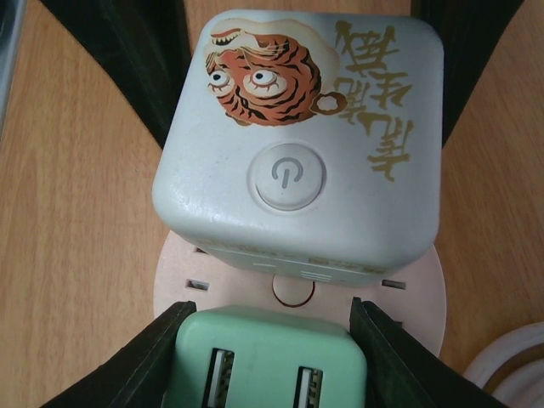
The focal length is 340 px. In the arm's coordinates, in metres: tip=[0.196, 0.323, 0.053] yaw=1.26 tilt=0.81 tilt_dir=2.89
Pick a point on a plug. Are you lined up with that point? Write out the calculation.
Plug: at (269, 356)
Spot straight below the gripper: (271, 320)
Gap right in the picture: about 0.000 m
Gap up in the picture: about -0.007 m
Picture right, in the arm's axes = (cos(yaw), sin(yaw)) = (cos(1.26), sin(1.26)) = (0.306, 0.952)
Picture up, in the arm's axes = (-sin(yaw), cos(yaw)) = (-0.952, 0.306)
Move = gap right * picture right + gap up * picture up = 0.000 * (0.306, 0.952) + (-0.007) * (-0.952, 0.306) = (0.007, -0.002) m
Target = tip + move = (0.196, 0.323) + (0.007, -0.002) = (0.203, 0.321) m
Distance to move = sqrt(0.007^2 + (-0.002)^2) = 0.007 m
Lined up (within 0.02 m)? 0.007 < 0.02, so yes
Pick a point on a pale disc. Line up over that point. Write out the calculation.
Pale disc: at (424, 298)
Spot straight below the gripper: (271, 320)
Gap right in the picture: about 0.058 m
Gap up in the picture: about 0.008 m
Picture right, in the arm's axes = (cos(yaw), sin(yaw)) = (cos(1.26), sin(1.26)) = (0.306, 0.952)
Picture up, in the arm's axes = (-sin(yaw), cos(yaw)) = (-0.952, 0.306)
Move = gap right * picture right + gap up * picture up = 0.058 * (0.306, 0.952) + 0.008 * (-0.952, 0.306) = (0.010, 0.058) m
Target = tip + move = (0.196, 0.323) + (0.010, 0.058) = (0.206, 0.381) m
Distance to move = sqrt(0.010^2 + 0.058^2) = 0.059 m
Lined up to begin with (within 0.02 m)? 0.059 >= 0.02, so no
